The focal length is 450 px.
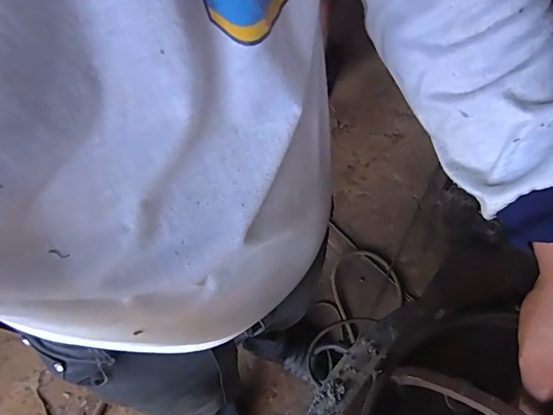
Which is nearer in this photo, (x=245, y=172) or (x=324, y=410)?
(x=245, y=172)

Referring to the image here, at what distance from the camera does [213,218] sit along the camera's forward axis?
24.3 centimetres

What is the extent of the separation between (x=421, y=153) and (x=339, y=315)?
23.85 inches

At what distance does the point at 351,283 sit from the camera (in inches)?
49.19

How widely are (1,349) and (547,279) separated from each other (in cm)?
134.9

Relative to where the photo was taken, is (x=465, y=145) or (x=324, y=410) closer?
(x=465, y=145)

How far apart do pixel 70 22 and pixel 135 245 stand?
10.0 cm

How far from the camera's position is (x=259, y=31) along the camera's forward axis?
0.194m

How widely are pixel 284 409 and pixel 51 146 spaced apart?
3.445ft

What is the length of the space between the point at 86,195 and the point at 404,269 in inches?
44.64

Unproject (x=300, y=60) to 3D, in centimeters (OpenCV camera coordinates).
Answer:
(1.3, -6.9, 22.3)

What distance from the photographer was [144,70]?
19.6 centimetres

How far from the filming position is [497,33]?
0.246 metres

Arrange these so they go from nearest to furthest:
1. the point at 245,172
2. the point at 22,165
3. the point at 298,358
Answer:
the point at 22,165
the point at 245,172
the point at 298,358

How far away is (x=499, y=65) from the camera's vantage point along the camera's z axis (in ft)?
0.811

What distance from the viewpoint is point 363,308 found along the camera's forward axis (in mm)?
1203

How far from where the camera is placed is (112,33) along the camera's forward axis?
18.7 centimetres

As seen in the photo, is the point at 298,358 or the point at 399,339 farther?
the point at 298,358

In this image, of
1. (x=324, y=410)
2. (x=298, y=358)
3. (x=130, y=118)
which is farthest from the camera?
(x=298, y=358)

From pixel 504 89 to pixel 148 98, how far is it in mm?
184

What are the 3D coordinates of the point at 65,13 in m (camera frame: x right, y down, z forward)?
(-0.073, -0.067, 0.178)

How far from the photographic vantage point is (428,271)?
1.229 meters

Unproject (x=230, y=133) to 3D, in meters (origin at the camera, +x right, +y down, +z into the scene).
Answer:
(-0.022, -0.036, 0.235)
